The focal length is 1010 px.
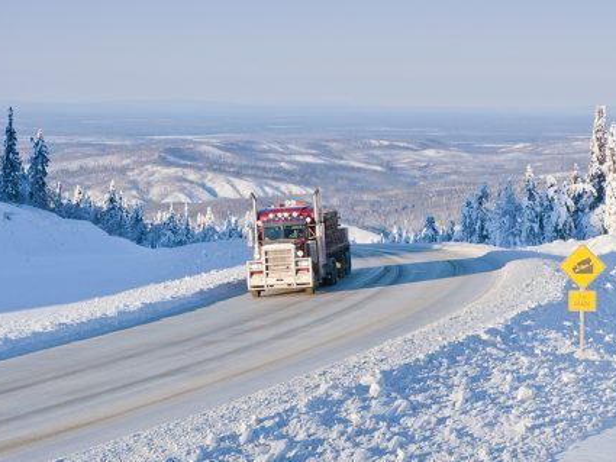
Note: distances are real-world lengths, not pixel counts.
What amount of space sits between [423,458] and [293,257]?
60.6 feet

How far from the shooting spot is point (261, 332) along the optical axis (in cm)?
2245

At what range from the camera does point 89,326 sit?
2304cm

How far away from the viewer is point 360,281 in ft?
112

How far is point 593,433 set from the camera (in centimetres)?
1369

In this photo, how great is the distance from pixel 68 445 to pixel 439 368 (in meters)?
6.69

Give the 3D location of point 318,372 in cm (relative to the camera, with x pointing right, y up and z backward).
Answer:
(16, -230, -1631)

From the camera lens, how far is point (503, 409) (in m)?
14.4

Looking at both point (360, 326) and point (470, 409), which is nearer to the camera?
point (470, 409)

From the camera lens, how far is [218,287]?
31.8m

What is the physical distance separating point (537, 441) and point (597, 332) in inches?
350

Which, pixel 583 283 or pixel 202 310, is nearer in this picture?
pixel 583 283

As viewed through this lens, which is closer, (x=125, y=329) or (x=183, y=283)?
(x=125, y=329)

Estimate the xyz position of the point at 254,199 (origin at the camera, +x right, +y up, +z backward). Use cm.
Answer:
(-165, 98, -3074)

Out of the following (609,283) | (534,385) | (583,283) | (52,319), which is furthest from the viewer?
(609,283)

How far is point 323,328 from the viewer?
2304cm

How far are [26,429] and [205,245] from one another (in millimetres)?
34692

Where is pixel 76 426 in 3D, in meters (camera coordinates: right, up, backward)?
(-3.14, -2.65, -13.46)

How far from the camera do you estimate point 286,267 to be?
99.1ft

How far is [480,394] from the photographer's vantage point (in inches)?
599

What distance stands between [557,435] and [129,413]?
5.86 meters

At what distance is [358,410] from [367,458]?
1907 millimetres

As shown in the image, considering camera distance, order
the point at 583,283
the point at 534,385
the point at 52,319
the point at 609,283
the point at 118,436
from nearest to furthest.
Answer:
the point at 118,436 → the point at 534,385 → the point at 583,283 → the point at 52,319 → the point at 609,283
